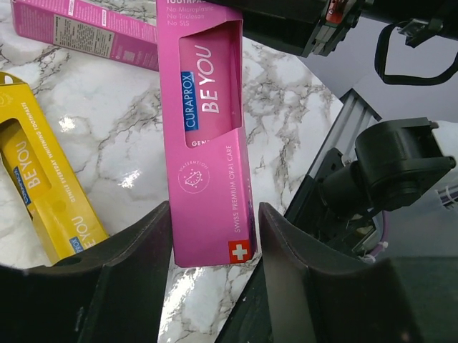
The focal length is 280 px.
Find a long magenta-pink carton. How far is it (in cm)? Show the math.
Position in the image: (199, 32)
Edges: (164, 134), (244, 129)
Size in pixels = √((244 − 164)² + (134 − 129)²) = 80 px
Physical size ≈ 3.9 cm
Depth = focal length × physical size ÷ size in pixels = 280 × 3.9 ÷ 80 = 13.7 cm
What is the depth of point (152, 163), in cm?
28.6
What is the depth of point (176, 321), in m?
0.231
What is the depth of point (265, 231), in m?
0.102
